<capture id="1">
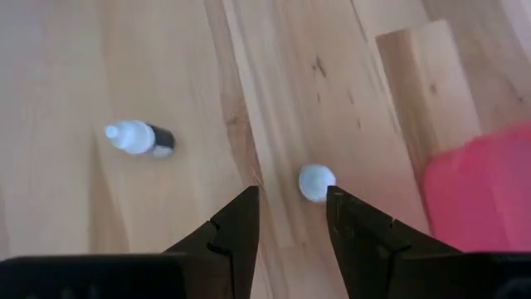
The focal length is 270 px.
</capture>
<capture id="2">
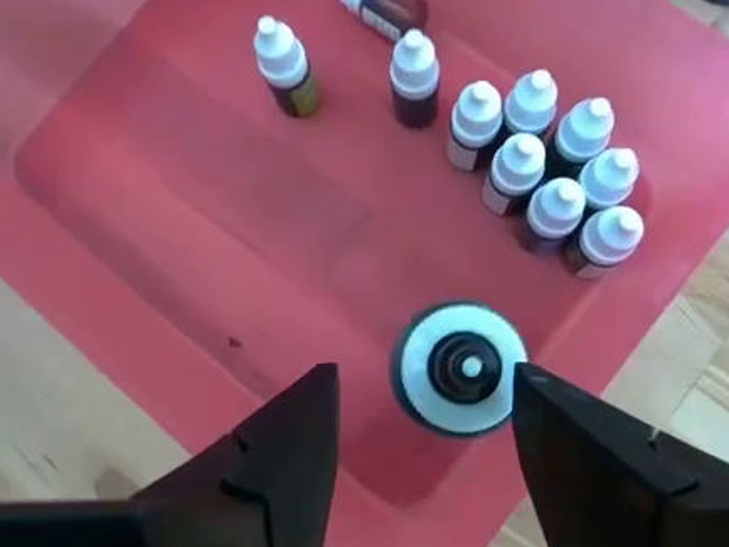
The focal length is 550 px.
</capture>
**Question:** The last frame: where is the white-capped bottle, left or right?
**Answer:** right

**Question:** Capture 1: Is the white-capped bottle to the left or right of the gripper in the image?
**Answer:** left

